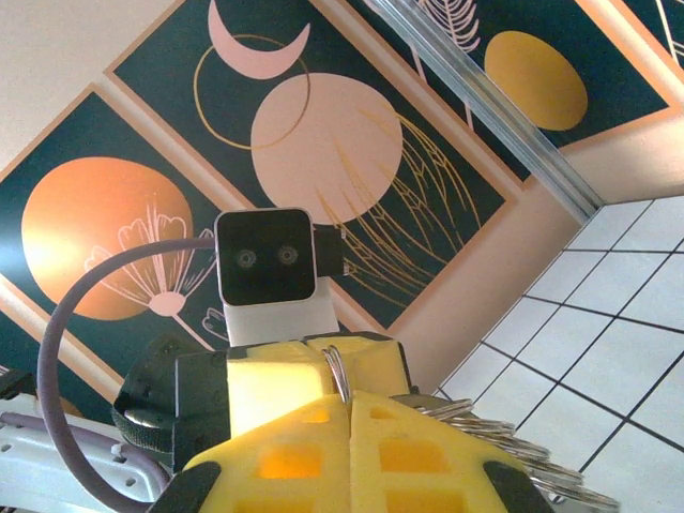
Give me the depth of pixel x=383, y=208. In centimetres, please. A rough figure will do. Roughly 72 cm.
What's the depth to pixel x=530, y=238? In centimetres, please. A rough figure will do. Roughly 74 cm.
From this vantage point, how far off is pixel x=283, y=323? In centimetres, please. A rough figure will do. Roughly 19 cm.
Along the viewing direction, how far away is pixel x=452, y=493? In centimetres, please. A rough figure will do. Roughly 6 cm.
Am I right that pixel x=260, y=259 is closer to the camera than pixel x=291, y=104, or not? Yes.
How far is pixel x=441, y=497 from where the picture was taken? In centimetres, please. A rough figure will do. Roughly 6 cm.
